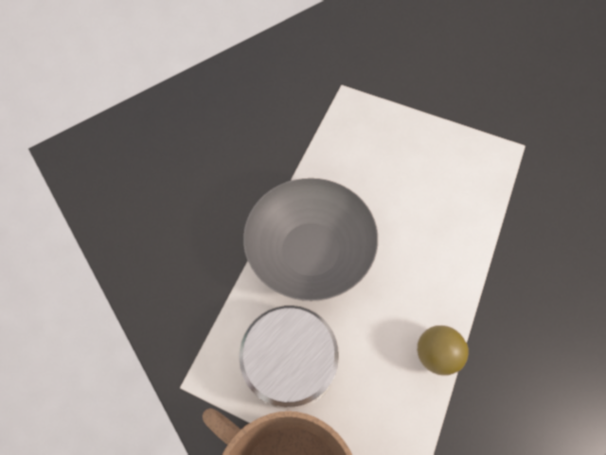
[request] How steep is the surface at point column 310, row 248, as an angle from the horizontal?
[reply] 0 degrees
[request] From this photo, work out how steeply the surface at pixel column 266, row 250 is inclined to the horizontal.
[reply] 36 degrees
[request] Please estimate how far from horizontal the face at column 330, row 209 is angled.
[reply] 37 degrees
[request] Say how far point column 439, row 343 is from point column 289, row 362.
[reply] 12.6 cm
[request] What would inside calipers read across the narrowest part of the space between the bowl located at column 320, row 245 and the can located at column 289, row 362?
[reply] 0.5 cm
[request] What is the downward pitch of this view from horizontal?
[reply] 65 degrees
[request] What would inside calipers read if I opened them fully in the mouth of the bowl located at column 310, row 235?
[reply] 12.4 cm
